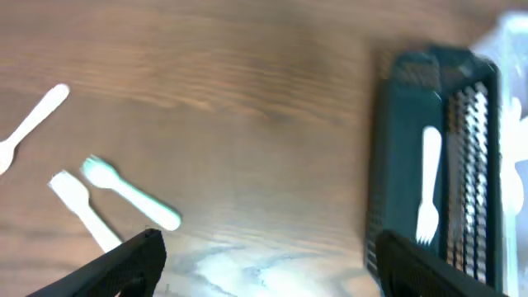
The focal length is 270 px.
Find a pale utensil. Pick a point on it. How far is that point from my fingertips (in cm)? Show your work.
Where the fingertips would meet: pixel (263, 243), depth: about 9.5 cm
Pale utensil: pixel (100, 172), depth: about 36.4 cm
Ahead = object depth - fingertip depth = 36.4 - 9.5 = 26.9 cm
Right of the fingertips: about -22.6 cm
Down from the fingertips: about -0.1 cm
Total distance = sqrt(ahead^2 + right^2 + down^2) = sqrt(26.9^2 + (-22.6)^2 + (-0.1)^2) = 35.1 cm
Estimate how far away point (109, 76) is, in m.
0.39
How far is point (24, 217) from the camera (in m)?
0.36
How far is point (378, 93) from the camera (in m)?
0.39
